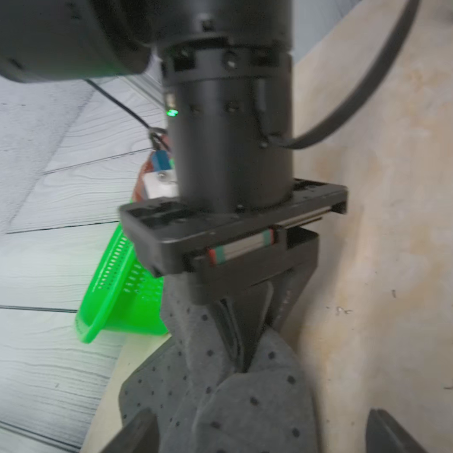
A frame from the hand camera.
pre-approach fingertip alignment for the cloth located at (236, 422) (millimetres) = left 6 / down 34
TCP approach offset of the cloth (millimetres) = 19
